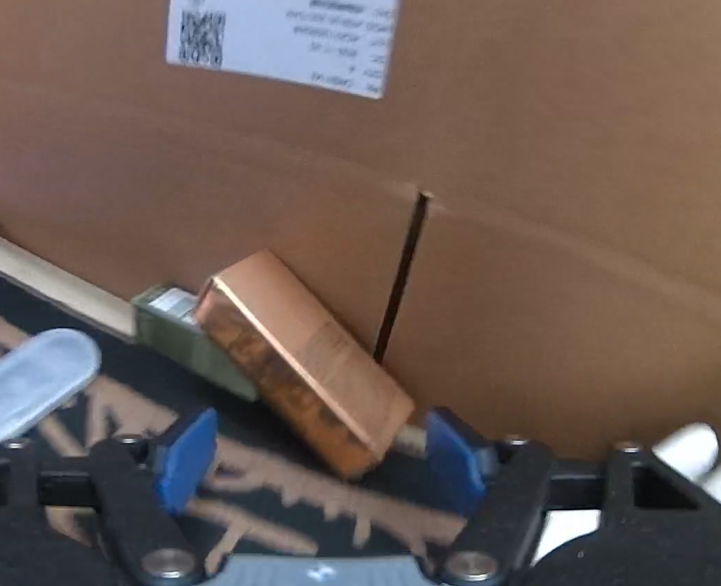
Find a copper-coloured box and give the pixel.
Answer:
(303,367)

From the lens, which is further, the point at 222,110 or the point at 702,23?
the point at 222,110

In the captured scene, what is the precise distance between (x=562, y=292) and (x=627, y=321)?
0.089 ft

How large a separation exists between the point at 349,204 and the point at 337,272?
0.027 m

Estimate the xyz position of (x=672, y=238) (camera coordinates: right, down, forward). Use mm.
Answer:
(105, -19, 151)

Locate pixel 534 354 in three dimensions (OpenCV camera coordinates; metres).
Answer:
(0.065, 0.022, 0.186)

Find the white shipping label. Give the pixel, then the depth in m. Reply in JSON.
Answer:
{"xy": [283, 23], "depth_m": 0.161}

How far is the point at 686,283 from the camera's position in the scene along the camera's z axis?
0.510 ft

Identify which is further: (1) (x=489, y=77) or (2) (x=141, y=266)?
(2) (x=141, y=266)

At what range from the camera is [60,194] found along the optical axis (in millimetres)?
228

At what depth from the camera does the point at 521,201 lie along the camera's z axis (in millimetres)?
165

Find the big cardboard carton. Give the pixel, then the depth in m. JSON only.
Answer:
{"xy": [526, 117], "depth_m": 0.152}

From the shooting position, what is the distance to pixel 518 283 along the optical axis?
17.7 cm

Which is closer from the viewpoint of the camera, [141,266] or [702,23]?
[702,23]

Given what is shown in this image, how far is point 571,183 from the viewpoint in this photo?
0.157 meters

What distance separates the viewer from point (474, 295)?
18.5 cm

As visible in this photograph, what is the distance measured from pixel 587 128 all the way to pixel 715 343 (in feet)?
0.302

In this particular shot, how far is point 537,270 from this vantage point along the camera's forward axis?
173 millimetres

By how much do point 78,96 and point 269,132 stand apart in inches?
4.06

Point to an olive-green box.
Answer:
[192, 339]

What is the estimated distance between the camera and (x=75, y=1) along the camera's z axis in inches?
7.10
